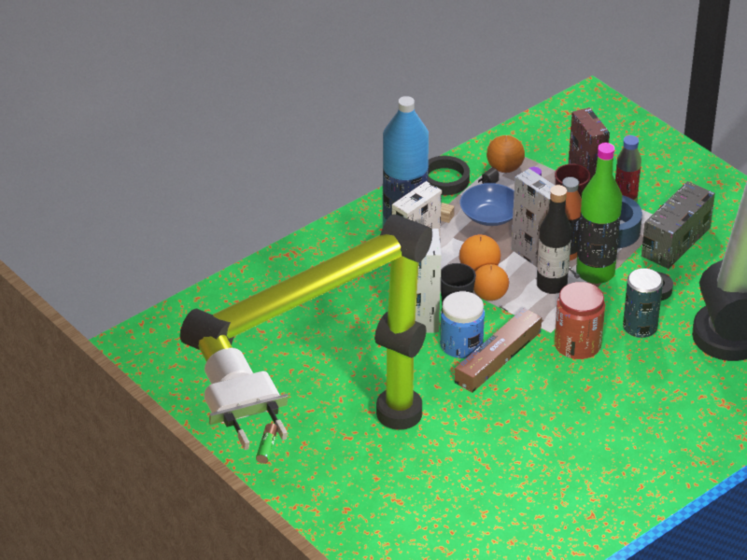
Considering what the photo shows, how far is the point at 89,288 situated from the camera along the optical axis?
5.731 meters

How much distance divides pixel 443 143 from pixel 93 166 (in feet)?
3.108

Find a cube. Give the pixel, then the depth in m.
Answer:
[446, 212], 4.495 m

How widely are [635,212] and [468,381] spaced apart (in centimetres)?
57.0

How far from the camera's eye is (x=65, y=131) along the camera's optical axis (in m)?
6.222

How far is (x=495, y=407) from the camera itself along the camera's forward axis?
4.118 m

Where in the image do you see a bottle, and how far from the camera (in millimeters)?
(554, 245), 4270 millimeters

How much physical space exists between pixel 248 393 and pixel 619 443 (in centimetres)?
75.7

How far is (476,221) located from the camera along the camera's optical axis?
14.679 ft

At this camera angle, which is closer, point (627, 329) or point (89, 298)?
point (627, 329)

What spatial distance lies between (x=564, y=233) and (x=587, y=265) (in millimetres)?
120

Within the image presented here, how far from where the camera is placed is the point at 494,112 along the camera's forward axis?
6.291 meters

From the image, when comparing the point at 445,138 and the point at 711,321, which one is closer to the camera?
the point at 711,321

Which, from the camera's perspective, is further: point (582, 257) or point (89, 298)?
point (89, 298)

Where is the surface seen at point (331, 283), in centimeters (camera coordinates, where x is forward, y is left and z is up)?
(379.8, 6.9, -0.5)

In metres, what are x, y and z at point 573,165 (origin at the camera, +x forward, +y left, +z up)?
(4.488, -0.396, 0.226)

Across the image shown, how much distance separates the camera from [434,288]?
13.766 ft

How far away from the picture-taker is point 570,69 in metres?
6.444

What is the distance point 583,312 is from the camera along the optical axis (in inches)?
162.73
